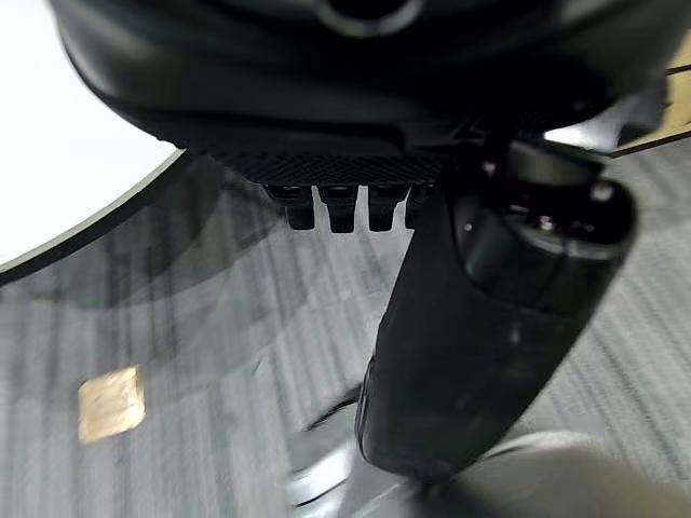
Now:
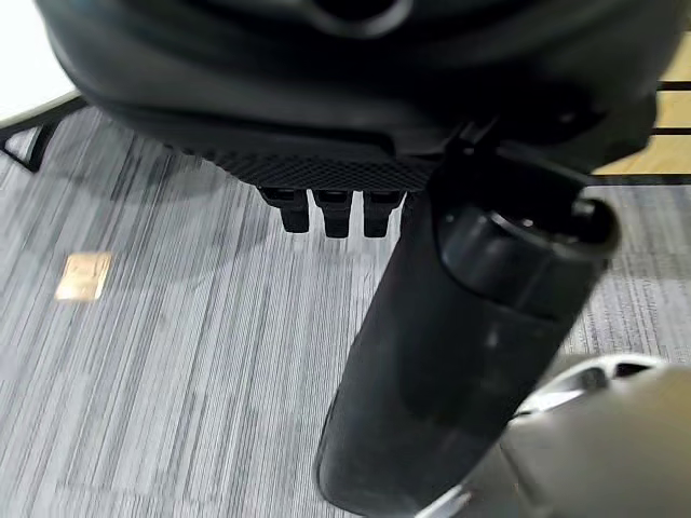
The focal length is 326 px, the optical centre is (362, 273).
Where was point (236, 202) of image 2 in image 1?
[260, 270]
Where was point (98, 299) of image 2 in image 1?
[142, 423]
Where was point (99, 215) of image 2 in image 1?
[101, 328]
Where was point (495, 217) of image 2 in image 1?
on the gripper
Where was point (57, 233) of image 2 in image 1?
[54, 365]
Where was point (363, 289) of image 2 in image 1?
hidden
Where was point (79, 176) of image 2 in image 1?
[55, 292]
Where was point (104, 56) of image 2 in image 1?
on the gripper
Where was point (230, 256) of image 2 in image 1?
[277, 326]
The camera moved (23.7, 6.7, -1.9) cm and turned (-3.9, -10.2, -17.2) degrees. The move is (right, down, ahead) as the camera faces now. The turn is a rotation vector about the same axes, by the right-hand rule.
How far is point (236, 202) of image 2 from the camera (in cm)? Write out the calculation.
Match in image 1: (260, 270)
Lens distortion: small
Corrected for the turn = (260, 270) rotated by (3.9, 10.2, 17.2) degrees = (328, 228)
Shift in x = 328 - 236 = 92 px
Pixels from centre = 328 - 362 = -34 px
Depth = (focal length · move right - pixels from centre · move ahead) / shift = (326 · 23.7 - (-34) · (-1.9)) / 92 = (7726.2 - 64.6) / 92 = 7661.6 / 92 = 83.3 cm
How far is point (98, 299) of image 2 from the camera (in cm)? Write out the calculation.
Match in image 1: (142, 423)
Lens distortion: small
Corrected for the turn = (142, 423) rotated by (3.9, 10.2, 17.2) degrees = (195, 329)
Shift in x = 195 - 98 = 97 px
Pixels from centre = 195 - 362 = -167 px
Depth = (focal length · move right - pixels from centre · move ahead) / shift = (326 · 23.7 - (-167) · (-1.9)) / 97 = (7726.2 - 317.3) / 97 = 7408.9 / 97 = 76.4 cm
